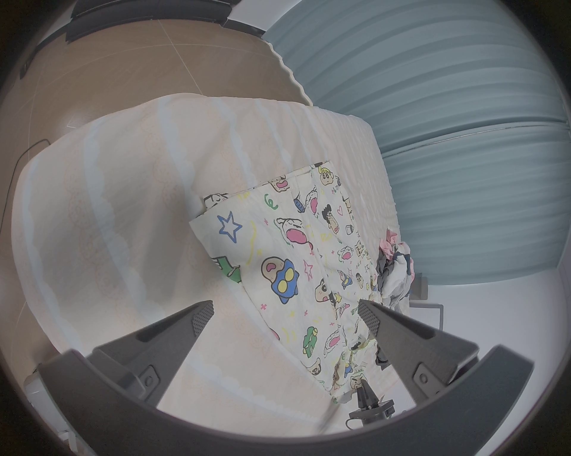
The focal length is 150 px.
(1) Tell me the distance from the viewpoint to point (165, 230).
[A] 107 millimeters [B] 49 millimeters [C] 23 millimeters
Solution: A
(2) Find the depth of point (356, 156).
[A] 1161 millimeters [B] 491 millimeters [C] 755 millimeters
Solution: B
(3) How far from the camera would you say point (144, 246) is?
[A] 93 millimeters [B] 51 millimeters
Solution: A
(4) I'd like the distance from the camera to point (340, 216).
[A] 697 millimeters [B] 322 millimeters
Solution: B
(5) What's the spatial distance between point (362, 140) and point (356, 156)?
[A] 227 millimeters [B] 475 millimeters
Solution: A
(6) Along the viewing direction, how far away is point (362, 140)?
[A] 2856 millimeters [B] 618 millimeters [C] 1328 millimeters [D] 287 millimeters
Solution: B
